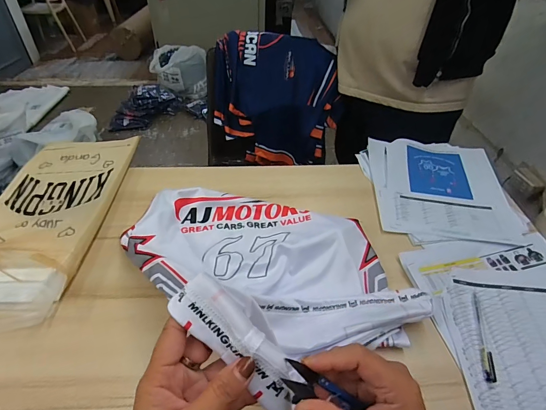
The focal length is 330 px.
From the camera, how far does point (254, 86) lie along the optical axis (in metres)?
1.068

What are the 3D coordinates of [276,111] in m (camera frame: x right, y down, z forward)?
(0.011, -0.310, 1.077)

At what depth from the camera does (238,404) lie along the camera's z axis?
23.5 cm

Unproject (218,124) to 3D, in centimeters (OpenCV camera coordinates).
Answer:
(-19.5, -28.5, 114.0)

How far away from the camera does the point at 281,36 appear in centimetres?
104.3

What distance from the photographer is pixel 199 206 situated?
61.5cm

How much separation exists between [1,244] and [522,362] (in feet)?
2.675

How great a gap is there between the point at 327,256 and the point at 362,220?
12.3 centimetres

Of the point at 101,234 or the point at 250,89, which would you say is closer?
the point at 101,234

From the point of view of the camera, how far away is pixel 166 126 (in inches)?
89.23

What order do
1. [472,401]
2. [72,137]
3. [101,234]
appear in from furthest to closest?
1. [72,137]
2. [101,234]
3. [472,401]

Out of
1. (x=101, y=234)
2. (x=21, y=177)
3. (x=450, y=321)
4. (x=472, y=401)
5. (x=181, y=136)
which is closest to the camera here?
(x=472, y=401)

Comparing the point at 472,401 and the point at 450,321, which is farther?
the point at 450,321

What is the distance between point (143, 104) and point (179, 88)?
0.343 meters

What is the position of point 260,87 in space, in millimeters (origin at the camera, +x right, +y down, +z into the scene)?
(-41, -387, 1067)

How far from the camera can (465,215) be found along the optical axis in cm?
64.0

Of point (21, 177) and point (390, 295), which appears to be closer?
point (390, 295)

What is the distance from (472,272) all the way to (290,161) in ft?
2.294

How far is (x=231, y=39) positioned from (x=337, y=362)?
1.057 meters

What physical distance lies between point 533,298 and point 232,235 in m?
0.488

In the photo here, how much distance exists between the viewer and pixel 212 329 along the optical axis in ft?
0.749

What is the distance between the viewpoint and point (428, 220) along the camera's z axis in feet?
2.069

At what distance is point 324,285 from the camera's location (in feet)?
1.755
